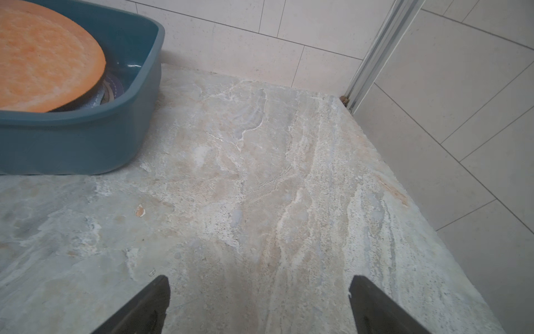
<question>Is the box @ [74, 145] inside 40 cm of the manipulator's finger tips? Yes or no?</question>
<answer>yes</answer>
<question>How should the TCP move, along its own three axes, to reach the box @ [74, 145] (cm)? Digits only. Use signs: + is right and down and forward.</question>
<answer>(-14.5, -4.3, 7.7)</answer>
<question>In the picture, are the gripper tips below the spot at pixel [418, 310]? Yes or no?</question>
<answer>no</answer>
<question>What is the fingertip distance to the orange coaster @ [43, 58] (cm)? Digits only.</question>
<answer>27.0</answer>
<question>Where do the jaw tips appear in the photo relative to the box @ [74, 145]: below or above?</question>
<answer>below</answer>
